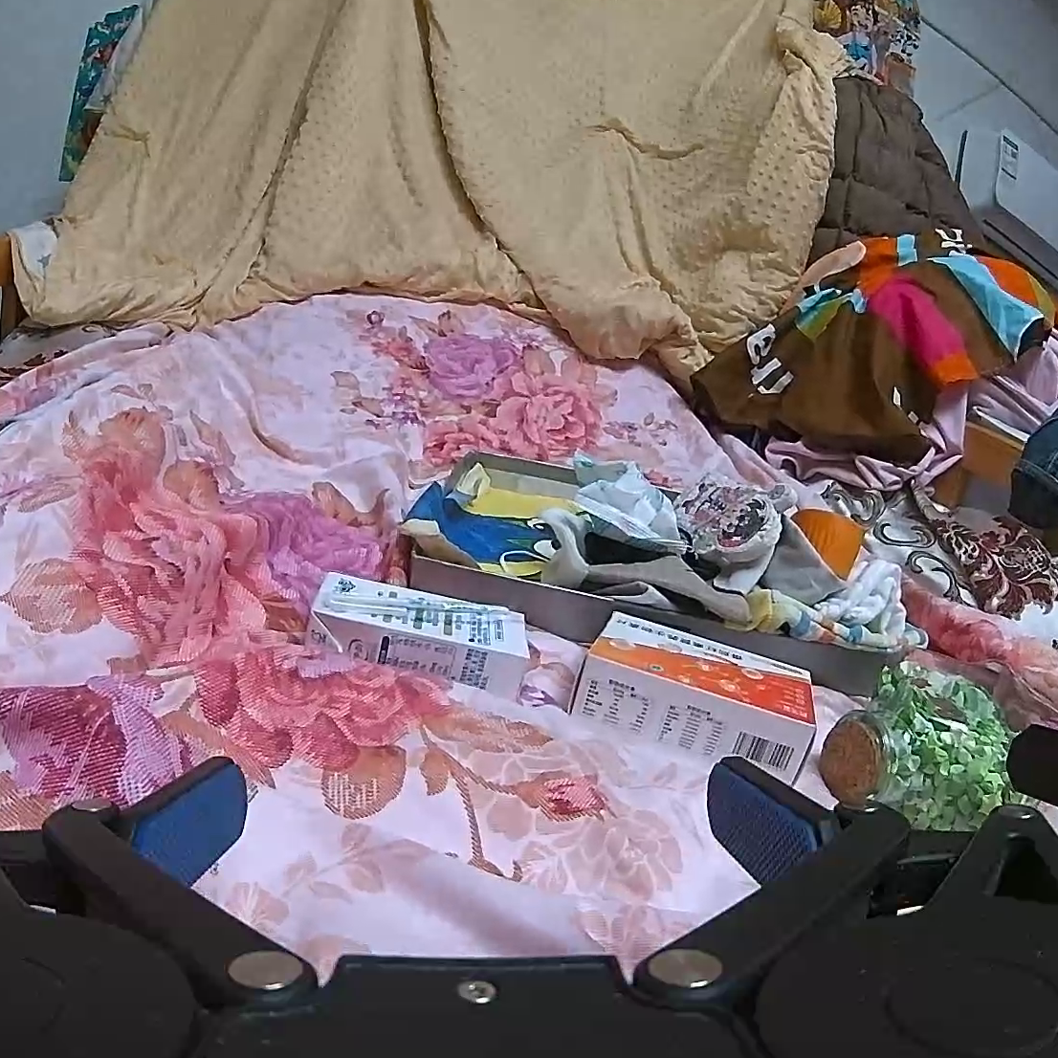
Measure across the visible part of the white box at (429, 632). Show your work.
Physical span: about 11.4 cm
Endpoints: (312, 602), (528, 659)
Span in pixels = sqrt((528 - 312)^2 + (659 - 602)^2) = 223 px
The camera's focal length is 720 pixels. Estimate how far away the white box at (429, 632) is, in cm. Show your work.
Distance = focal length * physical span / span in pixels = 720 * 11.4 / 223 = 36.8 cm
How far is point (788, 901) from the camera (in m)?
0.070
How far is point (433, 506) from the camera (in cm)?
51.7
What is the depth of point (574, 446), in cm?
81.9
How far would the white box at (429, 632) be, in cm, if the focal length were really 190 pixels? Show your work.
Distance = focal length * physical span / span in pixels = 190 * 11.4 / 223 = 9.7 cm
